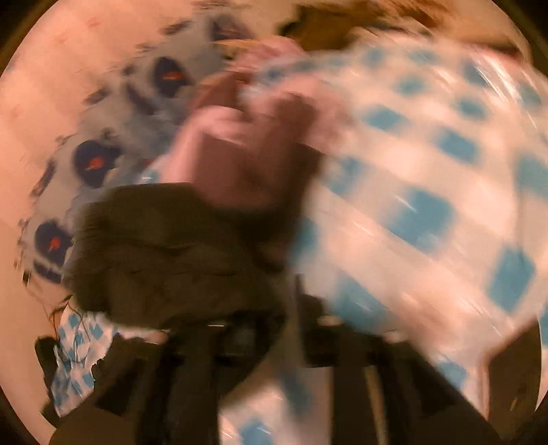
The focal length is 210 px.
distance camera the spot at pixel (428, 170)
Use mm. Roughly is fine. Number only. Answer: 177
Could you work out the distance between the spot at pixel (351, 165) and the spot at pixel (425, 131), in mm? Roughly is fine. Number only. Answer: 112
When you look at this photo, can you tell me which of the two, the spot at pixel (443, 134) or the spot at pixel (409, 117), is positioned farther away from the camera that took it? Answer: spot at pixel (409, 117)
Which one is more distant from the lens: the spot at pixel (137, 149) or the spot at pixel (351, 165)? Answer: spot at pixel (137, 149)
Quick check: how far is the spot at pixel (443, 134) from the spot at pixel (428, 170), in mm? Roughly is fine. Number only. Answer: 65
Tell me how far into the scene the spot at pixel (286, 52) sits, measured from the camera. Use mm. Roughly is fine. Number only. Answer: 517
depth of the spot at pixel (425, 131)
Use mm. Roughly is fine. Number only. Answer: 193
